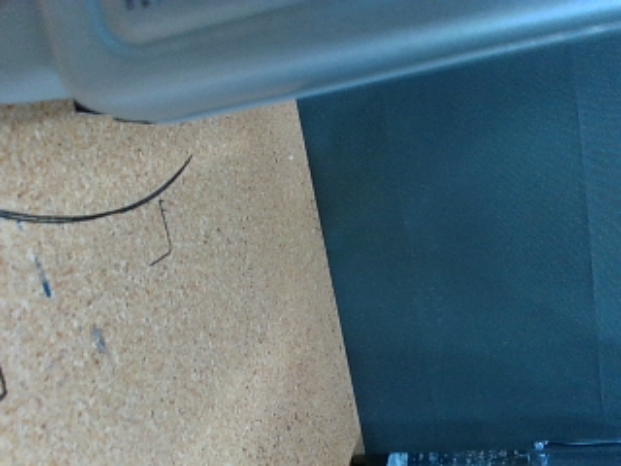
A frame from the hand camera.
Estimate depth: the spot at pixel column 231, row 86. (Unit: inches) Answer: 3.3
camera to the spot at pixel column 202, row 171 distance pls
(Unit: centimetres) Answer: 28.6
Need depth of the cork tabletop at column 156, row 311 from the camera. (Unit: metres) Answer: 0.233
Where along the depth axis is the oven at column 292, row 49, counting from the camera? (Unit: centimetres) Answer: 7.9
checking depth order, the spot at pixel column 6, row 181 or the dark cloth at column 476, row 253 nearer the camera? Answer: spot at pixel column 6, row 181
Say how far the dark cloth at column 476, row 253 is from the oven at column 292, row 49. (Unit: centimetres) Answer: 39.0
